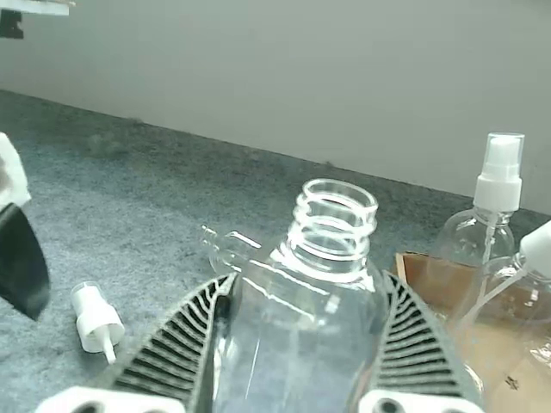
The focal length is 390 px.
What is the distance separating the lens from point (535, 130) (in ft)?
1.33

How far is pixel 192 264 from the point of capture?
29.9 cm

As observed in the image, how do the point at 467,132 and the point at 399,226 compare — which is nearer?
the point at 399,226

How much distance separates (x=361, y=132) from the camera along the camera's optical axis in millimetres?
443

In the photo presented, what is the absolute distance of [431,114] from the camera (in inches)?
16.47

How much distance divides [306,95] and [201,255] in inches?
8.89

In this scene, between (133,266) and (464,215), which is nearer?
(464,215)

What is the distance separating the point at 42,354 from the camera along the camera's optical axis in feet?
0.73

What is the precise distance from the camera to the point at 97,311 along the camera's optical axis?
0.23 meters

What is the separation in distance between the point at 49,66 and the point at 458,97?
0.48 meters

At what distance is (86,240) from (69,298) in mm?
60

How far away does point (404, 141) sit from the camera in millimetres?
439

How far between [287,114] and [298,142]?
1.43 inches

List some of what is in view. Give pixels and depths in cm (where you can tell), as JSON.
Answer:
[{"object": "bottle", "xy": [332, 259]}, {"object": "box", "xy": [427, 280], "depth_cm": 27.3}]

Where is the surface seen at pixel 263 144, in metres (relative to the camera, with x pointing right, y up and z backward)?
(-0.026, 0.076, -0.475)

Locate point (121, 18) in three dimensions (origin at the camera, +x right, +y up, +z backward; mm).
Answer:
(-181, 209, -431)

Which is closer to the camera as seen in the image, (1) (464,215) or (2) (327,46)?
(1) (464,215)

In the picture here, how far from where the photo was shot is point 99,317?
22.2 cm
